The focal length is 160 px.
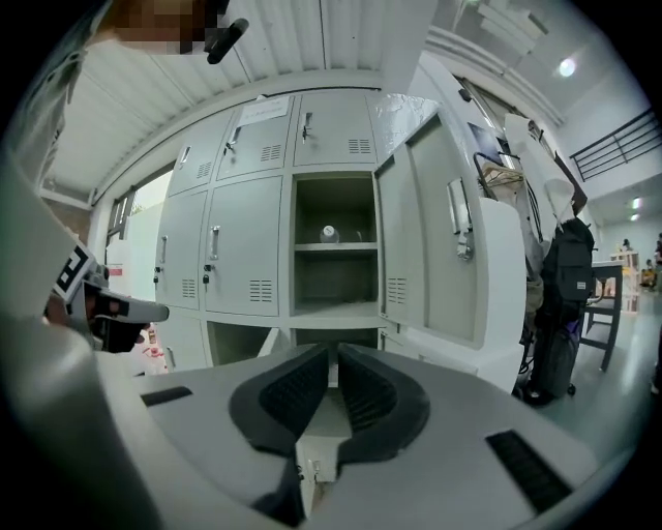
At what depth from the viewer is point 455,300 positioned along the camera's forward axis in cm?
21.1

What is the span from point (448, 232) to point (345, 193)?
421 mm

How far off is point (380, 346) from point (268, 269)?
37.1 centimetres

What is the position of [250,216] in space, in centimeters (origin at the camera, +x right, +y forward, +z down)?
(-24.3, 42.6, -14.8)

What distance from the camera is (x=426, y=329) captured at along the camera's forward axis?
0.25 m

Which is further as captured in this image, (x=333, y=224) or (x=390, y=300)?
(x=333, y=224)

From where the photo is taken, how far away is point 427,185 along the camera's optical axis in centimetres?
26.0

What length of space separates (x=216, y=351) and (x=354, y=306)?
51.7cm

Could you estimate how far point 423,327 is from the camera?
261mm

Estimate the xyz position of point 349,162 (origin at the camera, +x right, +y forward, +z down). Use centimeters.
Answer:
(5.2, 42.6, -31.9)

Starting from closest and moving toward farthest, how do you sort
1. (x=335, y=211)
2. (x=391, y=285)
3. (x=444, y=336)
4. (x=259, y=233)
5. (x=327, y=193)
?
(x=444, y=336) < (x=391, y=285) < (x=259, y=233) < (x=327, y=193) < (x=335, y=211)

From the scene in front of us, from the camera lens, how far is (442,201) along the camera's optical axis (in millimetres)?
233

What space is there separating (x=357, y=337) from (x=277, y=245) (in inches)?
24.80

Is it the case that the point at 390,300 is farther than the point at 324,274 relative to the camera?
No

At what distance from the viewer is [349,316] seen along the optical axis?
415 millimetres

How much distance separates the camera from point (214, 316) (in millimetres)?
412

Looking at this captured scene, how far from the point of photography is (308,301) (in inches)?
26.69

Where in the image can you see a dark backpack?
[570,274]
